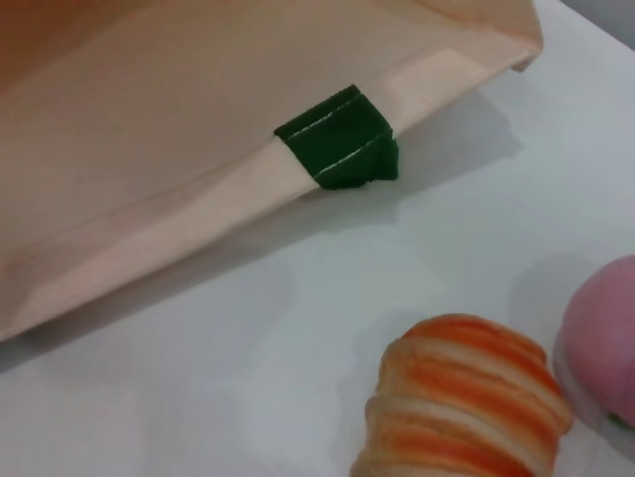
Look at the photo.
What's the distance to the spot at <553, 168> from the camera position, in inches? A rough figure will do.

About 11 inches

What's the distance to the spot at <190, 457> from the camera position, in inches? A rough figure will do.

About 8 inches

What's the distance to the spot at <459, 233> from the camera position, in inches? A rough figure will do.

About 10 inches

